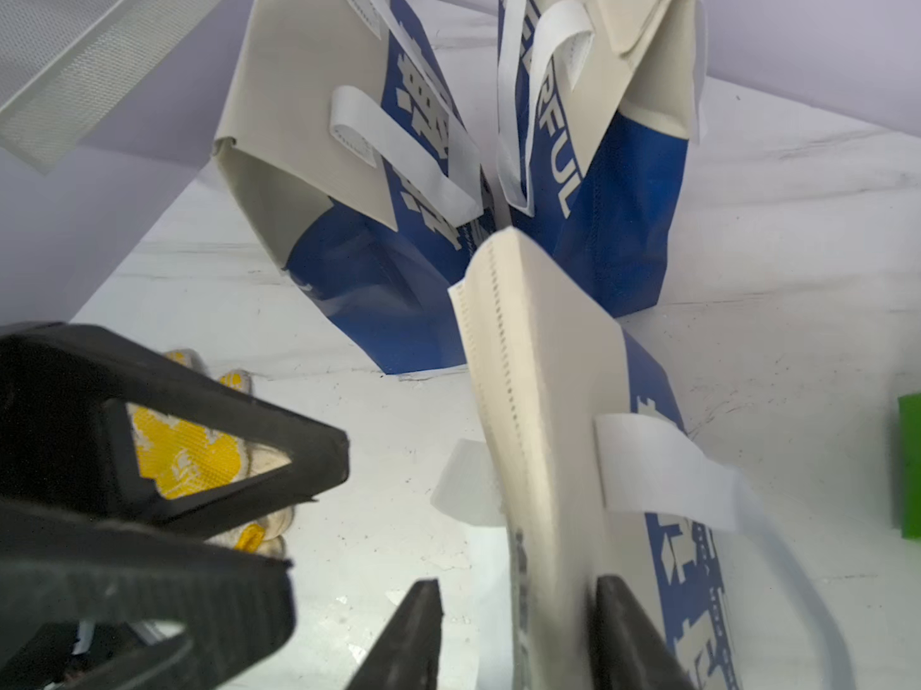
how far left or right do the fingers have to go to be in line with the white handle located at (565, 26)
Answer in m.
right: 0.022 m
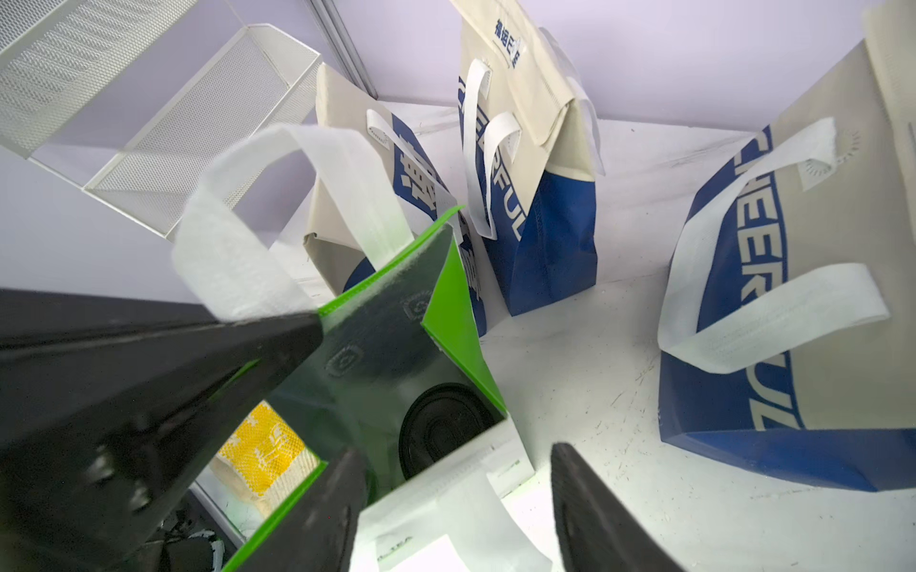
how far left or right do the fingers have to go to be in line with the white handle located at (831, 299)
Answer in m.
right: 0.164 m
